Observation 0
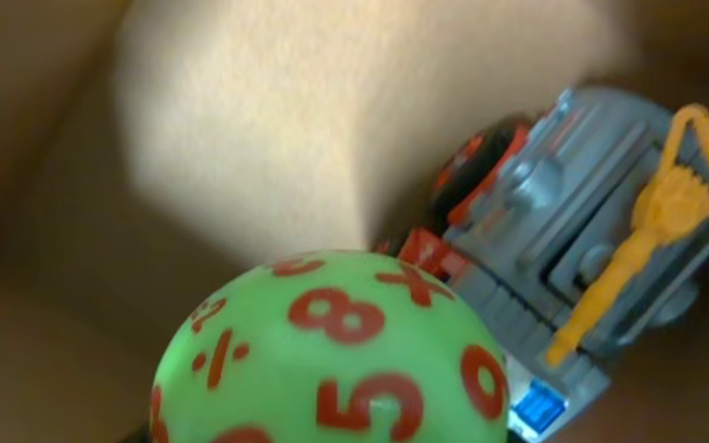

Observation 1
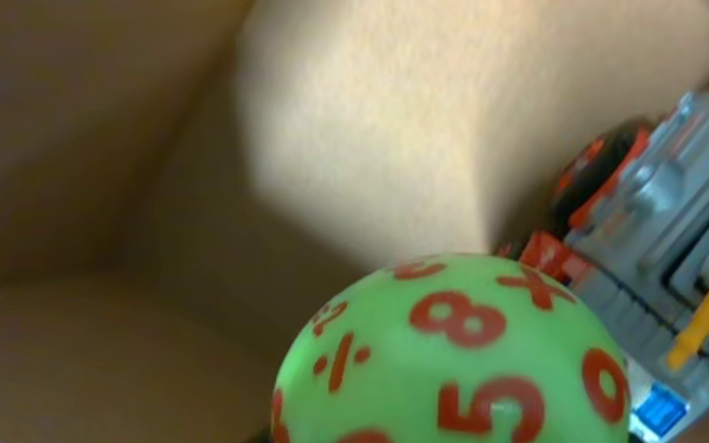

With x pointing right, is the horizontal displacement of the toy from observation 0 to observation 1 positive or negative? positive
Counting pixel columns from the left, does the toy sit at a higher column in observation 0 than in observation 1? no
